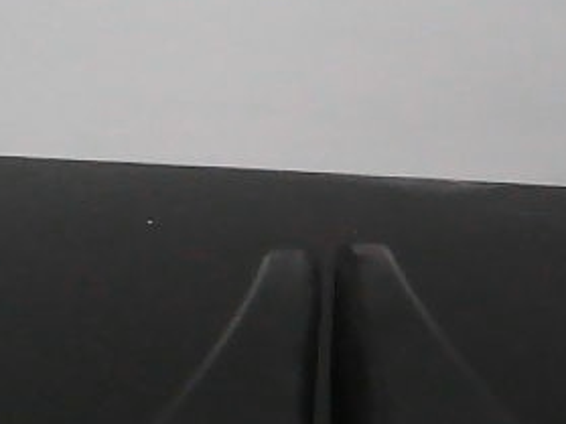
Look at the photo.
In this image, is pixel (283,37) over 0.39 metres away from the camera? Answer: Yes.
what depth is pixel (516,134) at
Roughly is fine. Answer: 0.88 metres.
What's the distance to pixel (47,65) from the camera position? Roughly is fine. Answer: 0.87 metres.
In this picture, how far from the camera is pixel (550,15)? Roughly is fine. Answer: 0.84 metres.
